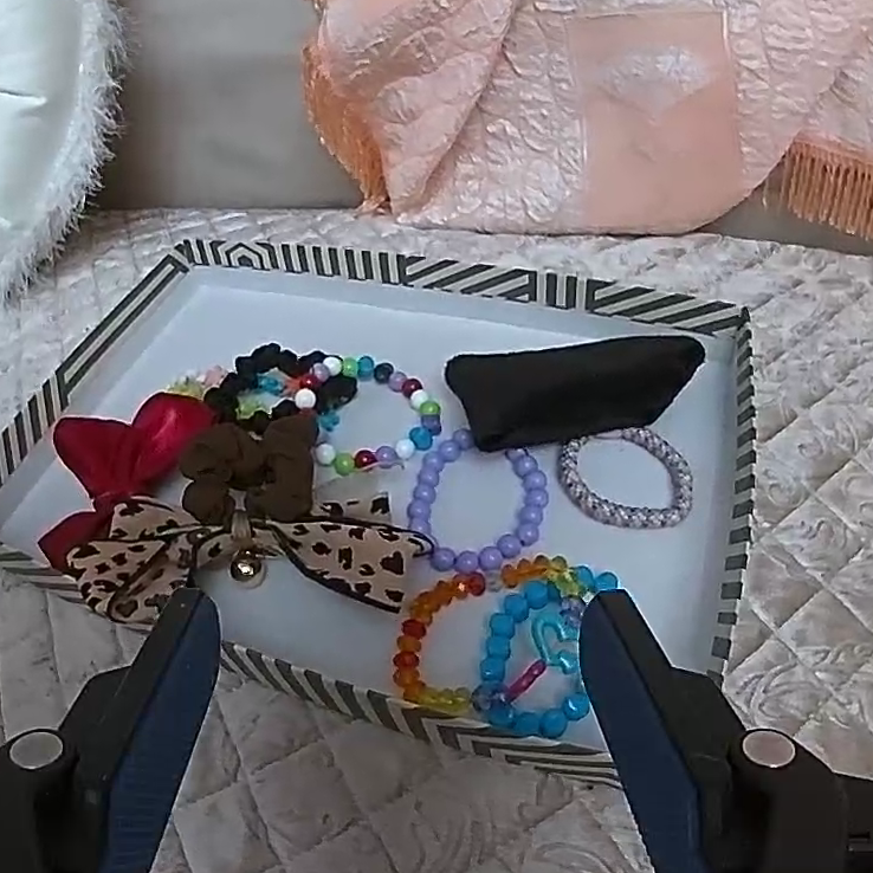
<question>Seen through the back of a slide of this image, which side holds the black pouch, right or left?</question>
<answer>Left.</answer>
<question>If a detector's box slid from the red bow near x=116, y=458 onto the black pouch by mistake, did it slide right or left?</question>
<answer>Right.</answer>
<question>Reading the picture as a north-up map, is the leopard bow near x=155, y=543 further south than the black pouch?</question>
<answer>Yes.</answer>
